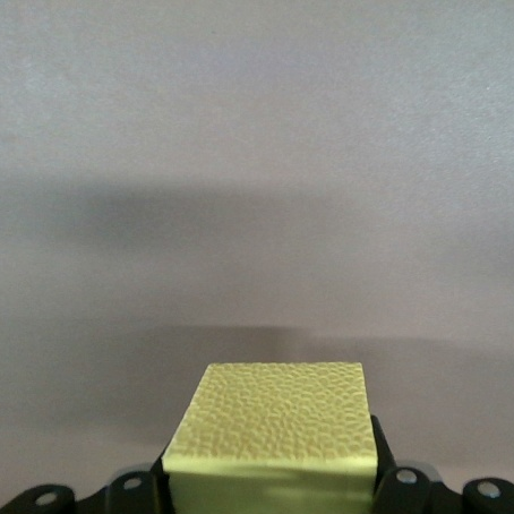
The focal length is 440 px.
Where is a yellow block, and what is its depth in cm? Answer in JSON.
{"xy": [268, 461], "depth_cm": 11.3}
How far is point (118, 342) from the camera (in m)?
0.236
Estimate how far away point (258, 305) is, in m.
0.228
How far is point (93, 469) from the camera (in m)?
0.256
